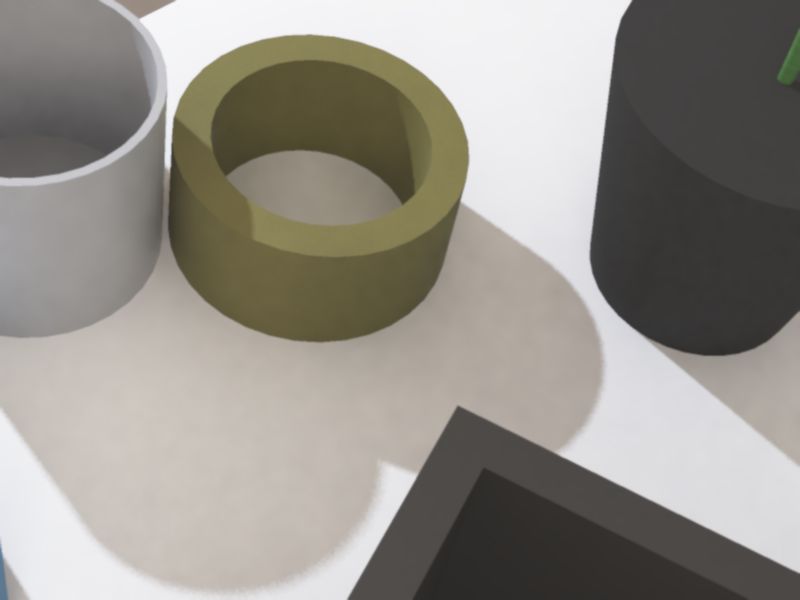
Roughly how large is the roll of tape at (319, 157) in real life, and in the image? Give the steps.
True span: about 11.2 cm
Edge pixels: (304, 341), (329, 36)
Apparent span = sqrt((329 - 304)^2 + (341 - 36)^2) = 306 px
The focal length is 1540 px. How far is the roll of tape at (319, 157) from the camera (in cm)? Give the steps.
Distance = focal length * true span / apparent span = 1540 * 11.2 / 306 = 56.4 cm
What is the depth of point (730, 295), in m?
0.515
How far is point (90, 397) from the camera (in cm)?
50.7
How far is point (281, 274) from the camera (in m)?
0.504
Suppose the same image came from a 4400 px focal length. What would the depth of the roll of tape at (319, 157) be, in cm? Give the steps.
Distance = focal length * true span / apparent span = 4400 * 11.2 / 306 = 161.0 cm
